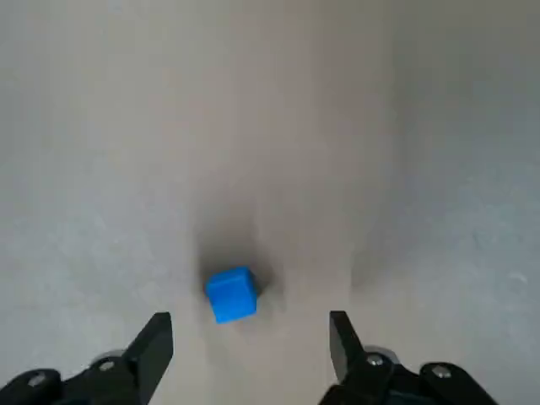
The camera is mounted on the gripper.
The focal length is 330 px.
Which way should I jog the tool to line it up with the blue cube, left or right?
I'd say left.
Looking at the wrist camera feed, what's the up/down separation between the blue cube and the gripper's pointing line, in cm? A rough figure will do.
Around 1 cm up, I think.
